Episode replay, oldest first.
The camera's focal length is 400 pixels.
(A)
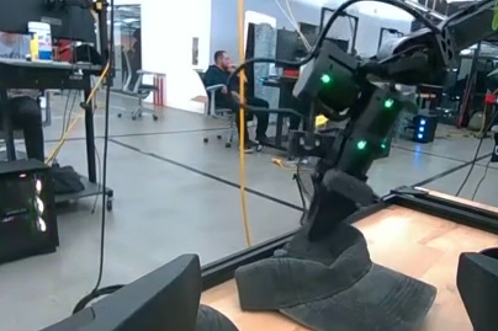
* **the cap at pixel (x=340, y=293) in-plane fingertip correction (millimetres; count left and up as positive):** -42, -172
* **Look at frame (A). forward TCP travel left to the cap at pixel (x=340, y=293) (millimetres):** 245
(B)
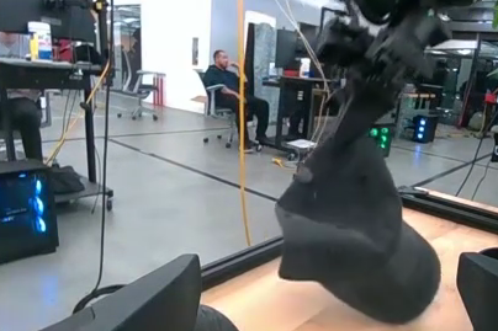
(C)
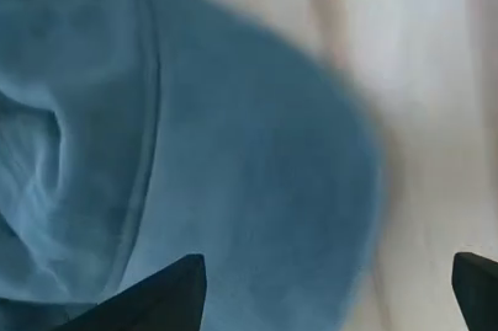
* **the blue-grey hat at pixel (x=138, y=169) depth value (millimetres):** 159
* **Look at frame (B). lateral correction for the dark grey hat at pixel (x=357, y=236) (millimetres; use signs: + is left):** -57
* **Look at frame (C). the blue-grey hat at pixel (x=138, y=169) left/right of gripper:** left
